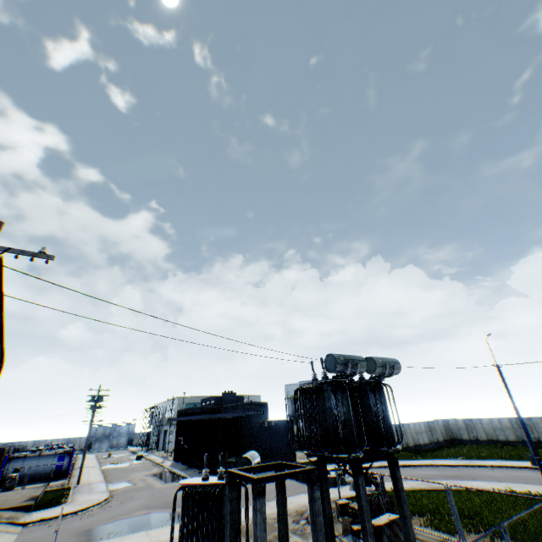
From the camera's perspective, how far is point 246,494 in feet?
39.1

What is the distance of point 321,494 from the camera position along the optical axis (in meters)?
11.6

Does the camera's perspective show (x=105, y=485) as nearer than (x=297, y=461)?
Yes

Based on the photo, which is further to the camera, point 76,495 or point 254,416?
point 254,416

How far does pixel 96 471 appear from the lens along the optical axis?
122 ft

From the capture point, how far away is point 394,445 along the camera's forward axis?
1167 centimetres

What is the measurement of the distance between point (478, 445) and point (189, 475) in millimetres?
38780

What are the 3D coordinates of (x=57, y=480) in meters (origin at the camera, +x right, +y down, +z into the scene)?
(-25.35, 24.85, 32.12)

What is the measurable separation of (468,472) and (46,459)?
4756cm

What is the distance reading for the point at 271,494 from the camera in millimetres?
21828

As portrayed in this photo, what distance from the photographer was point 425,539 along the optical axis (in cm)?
1239

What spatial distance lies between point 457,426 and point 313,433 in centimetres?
4452

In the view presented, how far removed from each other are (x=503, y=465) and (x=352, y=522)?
22.6 metres

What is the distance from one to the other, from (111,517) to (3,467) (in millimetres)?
25317

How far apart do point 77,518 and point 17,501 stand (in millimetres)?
7024

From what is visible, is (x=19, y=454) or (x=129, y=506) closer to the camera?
(x=129, y=506)

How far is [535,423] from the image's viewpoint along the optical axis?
35.2 m

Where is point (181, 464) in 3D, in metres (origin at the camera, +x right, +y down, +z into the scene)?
(-12.65, 27.40, 38.38)

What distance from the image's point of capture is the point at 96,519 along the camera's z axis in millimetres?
18406

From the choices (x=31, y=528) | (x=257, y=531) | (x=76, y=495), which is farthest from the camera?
(x=76, y=495)

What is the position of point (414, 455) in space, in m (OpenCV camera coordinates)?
(18.19, 23.34, 34.34)

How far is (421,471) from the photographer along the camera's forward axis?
26.4 m

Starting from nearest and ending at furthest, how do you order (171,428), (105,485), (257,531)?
1. (257,531)
2. (105,485)
3. (171,428)
